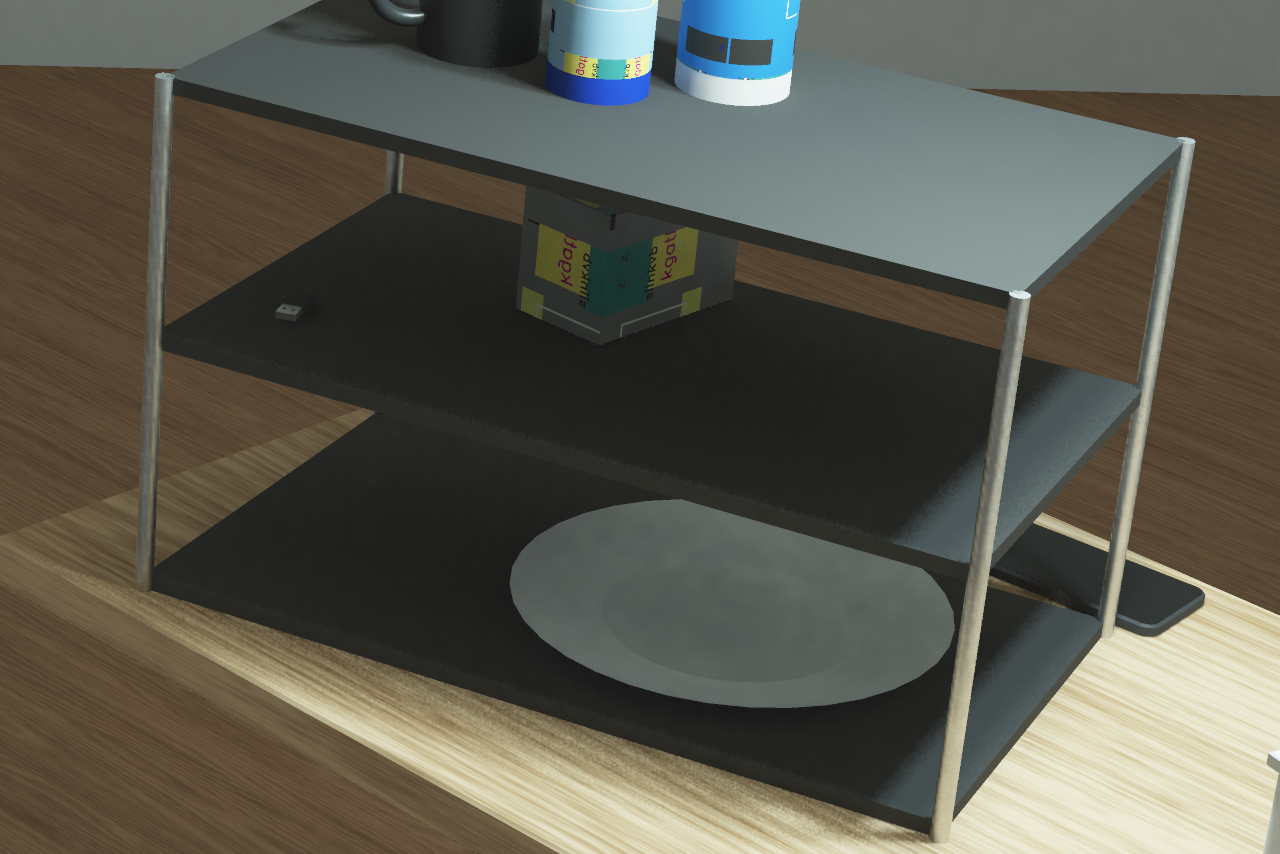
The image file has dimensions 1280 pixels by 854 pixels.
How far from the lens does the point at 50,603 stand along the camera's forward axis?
208.4 cm

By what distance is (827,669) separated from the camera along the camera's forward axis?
2.022 m

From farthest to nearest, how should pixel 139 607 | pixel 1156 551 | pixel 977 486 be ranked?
pixel 1156 551 > pixel 139 607 > pixel 977 486

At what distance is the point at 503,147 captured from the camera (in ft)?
6.179

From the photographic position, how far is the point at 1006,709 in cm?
200.8

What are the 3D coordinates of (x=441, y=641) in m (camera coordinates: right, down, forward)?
(-0.111, 0.120, 2.018)

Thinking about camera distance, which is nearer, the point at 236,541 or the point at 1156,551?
the point at 236,541

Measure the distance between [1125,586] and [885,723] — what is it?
0.252 metres

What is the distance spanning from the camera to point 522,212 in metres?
5.221

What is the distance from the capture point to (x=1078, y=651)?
208.0 centimetres

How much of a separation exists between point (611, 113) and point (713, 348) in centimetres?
17.2

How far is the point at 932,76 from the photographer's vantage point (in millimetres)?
5897

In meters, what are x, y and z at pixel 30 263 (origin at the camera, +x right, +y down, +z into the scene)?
(-0.826, -0.222, 4.877)

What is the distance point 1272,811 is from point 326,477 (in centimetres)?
70.7

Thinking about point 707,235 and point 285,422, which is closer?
point 707,235

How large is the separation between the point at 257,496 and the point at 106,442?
2.265 m

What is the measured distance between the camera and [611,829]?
1.868 m
